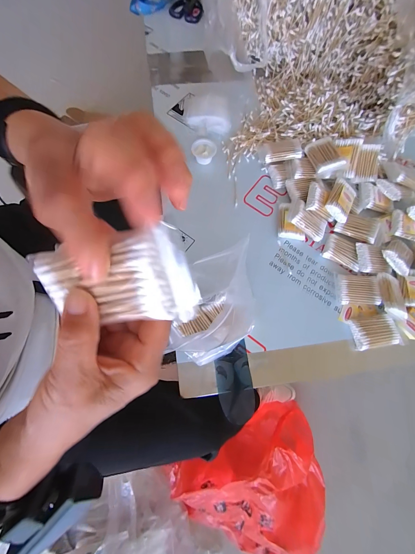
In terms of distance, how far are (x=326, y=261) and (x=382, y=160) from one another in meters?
0.254

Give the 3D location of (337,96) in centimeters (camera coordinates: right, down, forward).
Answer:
(28.2, -39.1, 50.6)

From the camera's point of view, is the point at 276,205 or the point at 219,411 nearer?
the point at 219,411

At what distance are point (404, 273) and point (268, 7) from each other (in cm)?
60.4

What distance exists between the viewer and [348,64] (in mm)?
544

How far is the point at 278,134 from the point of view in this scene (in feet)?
1.708

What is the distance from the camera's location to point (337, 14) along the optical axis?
19.60 inches

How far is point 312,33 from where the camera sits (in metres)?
0.519

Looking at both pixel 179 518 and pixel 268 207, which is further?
pixel 179 518

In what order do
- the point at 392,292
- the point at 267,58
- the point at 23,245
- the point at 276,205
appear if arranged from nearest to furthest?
the point at 23,245 < the point at 392,292 < the point at 276,205 < the point at 267,58

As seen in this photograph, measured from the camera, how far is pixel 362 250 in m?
0.441

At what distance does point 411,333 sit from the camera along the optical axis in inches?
16.63

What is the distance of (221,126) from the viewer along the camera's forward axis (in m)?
0.532

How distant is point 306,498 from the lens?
0.608 meters

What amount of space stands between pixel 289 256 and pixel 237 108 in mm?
389

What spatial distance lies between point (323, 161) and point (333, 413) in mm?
827

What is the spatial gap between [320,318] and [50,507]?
0.432m

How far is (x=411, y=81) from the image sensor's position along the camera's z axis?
0.423 meters

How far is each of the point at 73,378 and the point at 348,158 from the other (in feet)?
1.845

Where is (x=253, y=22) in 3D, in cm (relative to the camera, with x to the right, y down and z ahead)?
(10.4, -57.0, 52.5)

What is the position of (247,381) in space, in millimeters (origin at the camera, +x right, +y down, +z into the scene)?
(70, 181, 406)

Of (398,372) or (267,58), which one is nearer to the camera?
(267,58)

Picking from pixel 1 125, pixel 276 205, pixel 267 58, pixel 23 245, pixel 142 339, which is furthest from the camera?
pixel 267 58
